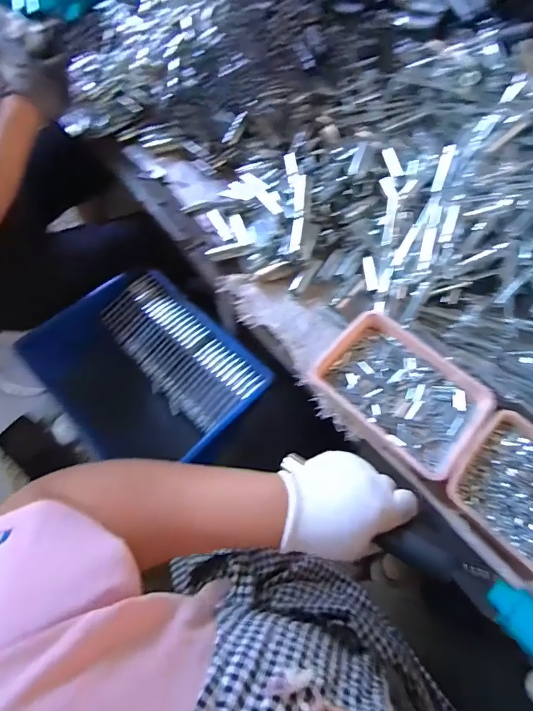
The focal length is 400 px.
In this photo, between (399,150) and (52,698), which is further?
(399,150)

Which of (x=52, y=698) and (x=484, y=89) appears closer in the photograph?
(x=52, y=698)

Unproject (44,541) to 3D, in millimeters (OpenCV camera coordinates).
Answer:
(-143, 117, 299)

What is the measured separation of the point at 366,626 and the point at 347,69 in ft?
2.663

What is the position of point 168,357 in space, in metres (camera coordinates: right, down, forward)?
(-0.187, -0.007, 0.825)

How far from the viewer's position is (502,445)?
0.476 m

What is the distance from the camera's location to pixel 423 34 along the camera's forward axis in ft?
1.812

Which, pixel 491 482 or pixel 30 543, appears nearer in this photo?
pixel 30 543

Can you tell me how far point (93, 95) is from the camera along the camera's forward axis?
2.601 ft

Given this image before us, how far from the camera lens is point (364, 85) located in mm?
592

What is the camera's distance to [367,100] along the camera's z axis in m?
0.608

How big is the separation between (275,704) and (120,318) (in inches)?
29.00

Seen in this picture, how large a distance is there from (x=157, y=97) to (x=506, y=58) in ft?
2.046

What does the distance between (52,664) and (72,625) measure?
1.8 centimetres

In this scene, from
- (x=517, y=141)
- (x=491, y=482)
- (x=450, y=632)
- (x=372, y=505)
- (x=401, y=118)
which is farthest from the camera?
(x=450, y=632)

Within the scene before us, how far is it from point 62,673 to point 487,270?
59.2 cm

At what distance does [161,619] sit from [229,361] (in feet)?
1.715

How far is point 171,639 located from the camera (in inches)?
10.76

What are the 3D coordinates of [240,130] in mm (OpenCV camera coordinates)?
(-46, -421, 701)

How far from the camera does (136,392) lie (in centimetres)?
87.6

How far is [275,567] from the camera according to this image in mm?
556

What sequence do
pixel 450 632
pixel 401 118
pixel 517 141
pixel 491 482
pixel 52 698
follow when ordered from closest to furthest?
1. pixel 52 698
2. pixel 491 482
3. pixel 517 141
4. pixel 401 118
5. pixel 450 632

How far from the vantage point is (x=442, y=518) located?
464 mm
